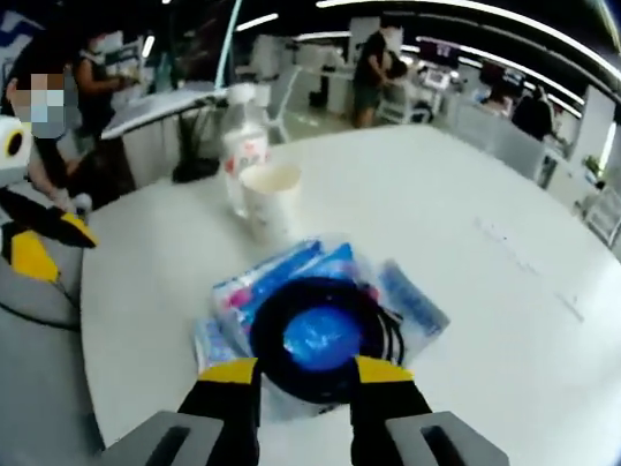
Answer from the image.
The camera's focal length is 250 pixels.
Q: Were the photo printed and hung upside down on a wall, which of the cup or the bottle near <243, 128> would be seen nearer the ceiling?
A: the cup
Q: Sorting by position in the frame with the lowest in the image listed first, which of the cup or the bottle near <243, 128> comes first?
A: the cup
